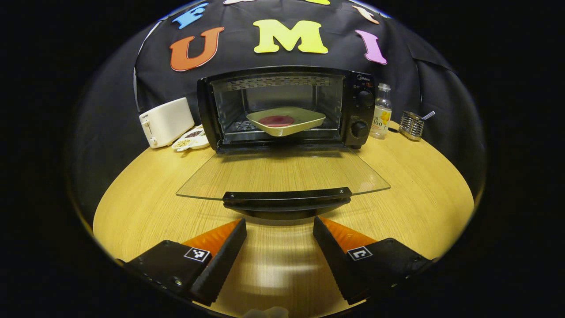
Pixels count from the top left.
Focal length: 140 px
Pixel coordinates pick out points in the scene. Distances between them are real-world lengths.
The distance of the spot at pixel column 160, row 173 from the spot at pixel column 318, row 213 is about 13.4 inches.
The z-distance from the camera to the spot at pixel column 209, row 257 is 2.5 inches.
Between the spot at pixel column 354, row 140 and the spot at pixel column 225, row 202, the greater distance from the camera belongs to the spot at pixel column 354, row 140.
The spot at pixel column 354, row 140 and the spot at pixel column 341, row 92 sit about 4.2 inches from each other.
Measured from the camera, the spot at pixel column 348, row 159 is 10.1 inches away.
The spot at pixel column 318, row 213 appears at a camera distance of 5.4 inches.
